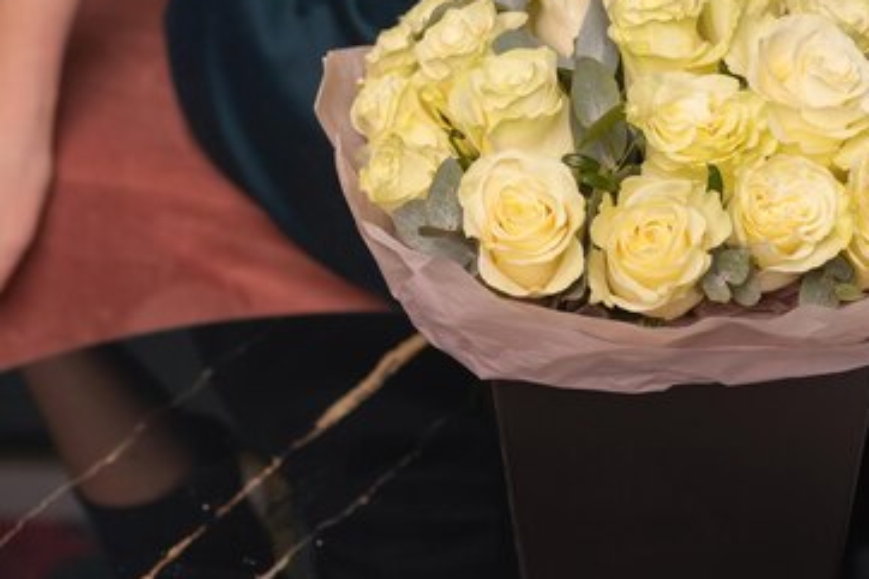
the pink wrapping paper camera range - 1.3 m
